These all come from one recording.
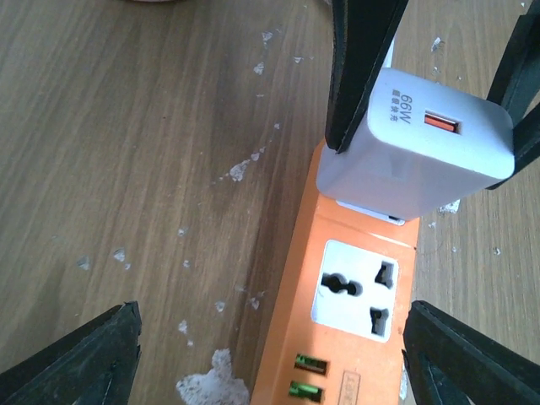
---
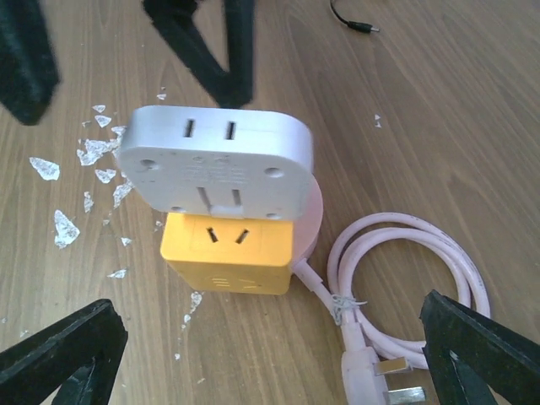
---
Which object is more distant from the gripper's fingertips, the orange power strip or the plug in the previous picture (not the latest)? plug
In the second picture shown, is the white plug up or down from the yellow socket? up
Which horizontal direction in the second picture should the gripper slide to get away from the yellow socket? right
